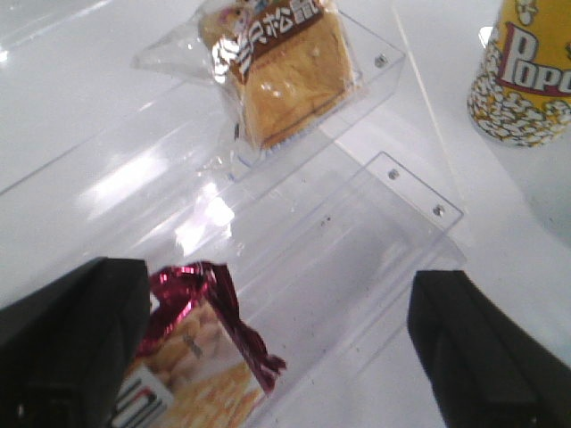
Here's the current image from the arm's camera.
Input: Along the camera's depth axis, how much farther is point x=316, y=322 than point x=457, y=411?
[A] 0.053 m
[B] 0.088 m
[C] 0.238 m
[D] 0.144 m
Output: [C] 0.238 m
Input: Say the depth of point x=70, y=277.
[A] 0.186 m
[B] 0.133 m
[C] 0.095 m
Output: [C] 0.095 m
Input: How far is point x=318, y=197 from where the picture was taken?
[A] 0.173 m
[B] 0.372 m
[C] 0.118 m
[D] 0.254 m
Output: [B] 0.372 m
